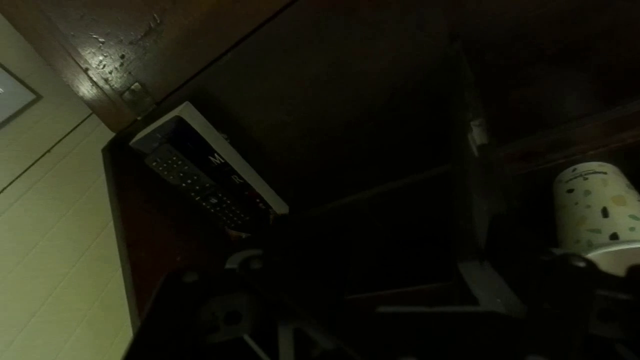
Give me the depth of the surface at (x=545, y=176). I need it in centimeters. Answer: Approximately 37.6 centimeters.
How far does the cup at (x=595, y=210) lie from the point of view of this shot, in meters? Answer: Approximately 0.311 meters.
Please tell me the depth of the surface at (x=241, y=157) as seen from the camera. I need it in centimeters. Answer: Approximately 46.5 centimeters.
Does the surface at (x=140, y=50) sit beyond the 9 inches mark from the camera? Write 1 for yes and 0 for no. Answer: 1
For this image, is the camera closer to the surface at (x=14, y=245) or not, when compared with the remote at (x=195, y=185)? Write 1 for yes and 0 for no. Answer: 0
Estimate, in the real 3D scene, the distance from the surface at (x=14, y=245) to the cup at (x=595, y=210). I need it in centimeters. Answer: Approximately 97.2 centimeters.
